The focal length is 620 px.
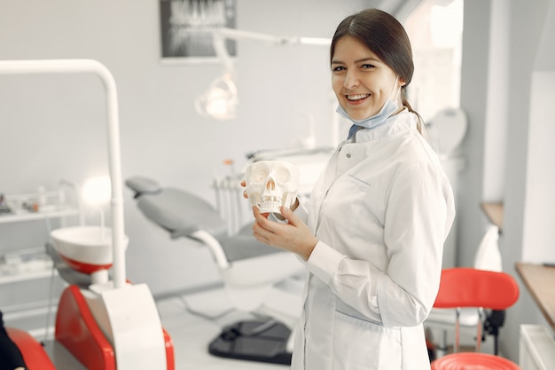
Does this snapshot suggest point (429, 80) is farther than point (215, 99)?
Yes

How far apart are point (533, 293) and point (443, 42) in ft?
10.4

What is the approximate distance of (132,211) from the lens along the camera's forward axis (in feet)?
12.8

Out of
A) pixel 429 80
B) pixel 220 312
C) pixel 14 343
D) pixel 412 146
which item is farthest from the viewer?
pixel 429 80

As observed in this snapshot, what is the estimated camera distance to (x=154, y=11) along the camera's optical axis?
3.84m

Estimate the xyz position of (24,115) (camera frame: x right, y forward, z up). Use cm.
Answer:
(-143, 349, 39)

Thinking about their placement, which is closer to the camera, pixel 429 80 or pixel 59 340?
pixel 59 340

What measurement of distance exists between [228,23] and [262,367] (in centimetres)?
227

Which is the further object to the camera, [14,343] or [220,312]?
[220,312]

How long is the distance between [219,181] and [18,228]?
117 cm

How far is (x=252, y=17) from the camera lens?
422 cm

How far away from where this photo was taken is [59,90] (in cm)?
359

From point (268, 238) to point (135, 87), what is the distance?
2833mm

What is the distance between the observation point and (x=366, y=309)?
1199 millimetres

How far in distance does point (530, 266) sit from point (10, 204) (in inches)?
104

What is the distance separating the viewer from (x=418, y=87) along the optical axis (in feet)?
11.9

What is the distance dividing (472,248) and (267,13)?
2.09 m

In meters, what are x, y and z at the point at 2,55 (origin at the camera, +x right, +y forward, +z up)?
(-1.51, 3.37, 0.71)

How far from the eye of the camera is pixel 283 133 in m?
4.46

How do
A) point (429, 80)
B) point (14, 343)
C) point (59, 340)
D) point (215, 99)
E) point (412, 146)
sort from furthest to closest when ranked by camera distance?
point (429, 80) → point (215, 99) → point (59, 340) → point (14, 343) → point (412, 146)

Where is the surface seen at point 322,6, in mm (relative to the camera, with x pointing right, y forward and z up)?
(332, 4562, 1319)

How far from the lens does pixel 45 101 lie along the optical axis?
3.54 meters

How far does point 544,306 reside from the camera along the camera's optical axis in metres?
2.11
